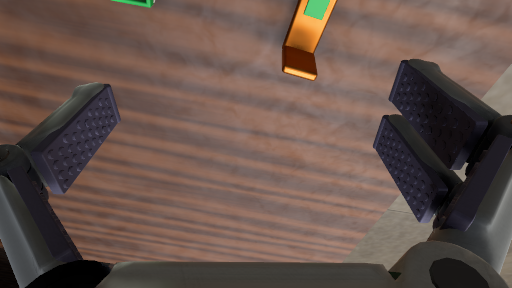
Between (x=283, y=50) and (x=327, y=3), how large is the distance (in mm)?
66

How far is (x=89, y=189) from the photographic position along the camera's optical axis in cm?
59.5

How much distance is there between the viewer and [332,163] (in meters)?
0.492

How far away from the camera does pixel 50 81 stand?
41.6 centimetres

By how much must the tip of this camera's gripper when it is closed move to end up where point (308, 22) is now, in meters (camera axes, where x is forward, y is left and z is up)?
(0.194, -0.061, 0.119)

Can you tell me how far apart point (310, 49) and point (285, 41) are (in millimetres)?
32

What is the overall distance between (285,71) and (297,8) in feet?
0.237

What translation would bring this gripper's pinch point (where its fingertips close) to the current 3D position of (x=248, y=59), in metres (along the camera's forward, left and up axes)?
(0.242, 0.008, 0.091)

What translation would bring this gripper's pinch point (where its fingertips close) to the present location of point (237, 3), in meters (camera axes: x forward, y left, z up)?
(0.196, 0.019, 0.141)

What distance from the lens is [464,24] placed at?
1.061ft

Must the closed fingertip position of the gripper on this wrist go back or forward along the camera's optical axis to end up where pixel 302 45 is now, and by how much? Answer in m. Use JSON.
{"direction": "forward", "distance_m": 0.213}

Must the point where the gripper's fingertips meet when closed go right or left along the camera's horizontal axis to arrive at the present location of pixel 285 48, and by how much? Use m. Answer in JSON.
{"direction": "right", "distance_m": 0.036}

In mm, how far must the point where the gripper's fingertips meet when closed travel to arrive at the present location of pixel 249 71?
266

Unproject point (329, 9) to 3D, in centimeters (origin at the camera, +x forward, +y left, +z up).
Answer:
(31.2, -8.0, 14.6)

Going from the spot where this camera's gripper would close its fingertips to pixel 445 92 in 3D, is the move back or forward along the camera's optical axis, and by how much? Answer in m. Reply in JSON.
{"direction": "back", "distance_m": 0.036}

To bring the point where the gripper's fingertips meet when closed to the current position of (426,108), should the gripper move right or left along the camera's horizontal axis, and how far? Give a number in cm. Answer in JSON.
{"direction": "right", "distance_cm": 6.1}

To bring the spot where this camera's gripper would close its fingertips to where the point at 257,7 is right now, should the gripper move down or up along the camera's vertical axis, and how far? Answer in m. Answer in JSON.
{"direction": "up", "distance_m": 0.137}

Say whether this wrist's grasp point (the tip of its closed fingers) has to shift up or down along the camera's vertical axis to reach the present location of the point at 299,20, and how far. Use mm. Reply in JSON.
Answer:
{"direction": "up", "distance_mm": 121}

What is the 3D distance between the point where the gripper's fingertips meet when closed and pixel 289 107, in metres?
0.296

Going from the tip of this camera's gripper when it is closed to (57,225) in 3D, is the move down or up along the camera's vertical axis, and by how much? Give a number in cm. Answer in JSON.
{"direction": "down", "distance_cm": 3.6}
